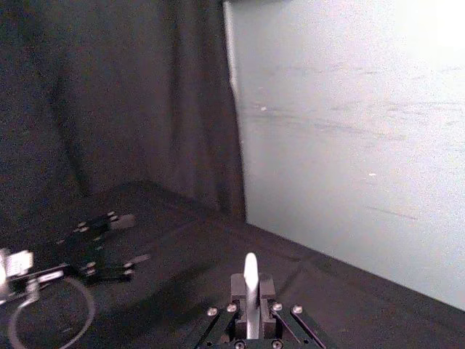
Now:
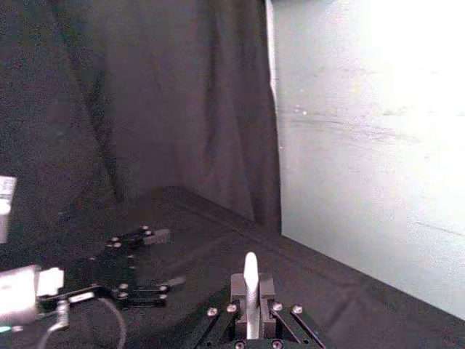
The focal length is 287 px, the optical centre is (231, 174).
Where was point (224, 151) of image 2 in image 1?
[190, 146]
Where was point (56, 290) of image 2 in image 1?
[26, 270]
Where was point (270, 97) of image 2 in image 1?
[231, 94]
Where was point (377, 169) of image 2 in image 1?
[328, 158]
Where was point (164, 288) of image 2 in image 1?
[129, 264]
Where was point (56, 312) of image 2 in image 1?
[25, 291]
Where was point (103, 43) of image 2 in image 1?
[64, 41]
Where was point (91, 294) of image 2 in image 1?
[60, 273]
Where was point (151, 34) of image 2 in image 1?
[113, 33]
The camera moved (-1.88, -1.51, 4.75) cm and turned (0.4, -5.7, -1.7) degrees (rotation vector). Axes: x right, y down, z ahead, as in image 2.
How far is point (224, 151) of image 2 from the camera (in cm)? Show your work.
Match in image 1: (190, 146)
Lens distortion: small
Without the rotation = (190, 146) rotated by (-0.4, 5.7, 1.7) degrees = (220, 147)
Parallax in x = 220 - 224 = -4 px, too small to triangulate
Estimated depth ≈ 89.3 cm
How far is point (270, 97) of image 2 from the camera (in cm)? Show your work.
Match in image 1: (231, 94)
Lens distortion: small
Without the rotation = (231, 94) rotated by (-0.4, 5.7, 1.7) degrees = (262, 96)
Parallax in x = 262 - 270 = -8 px, too small to triangulate
Estimated depth ≈ 83.2 cm
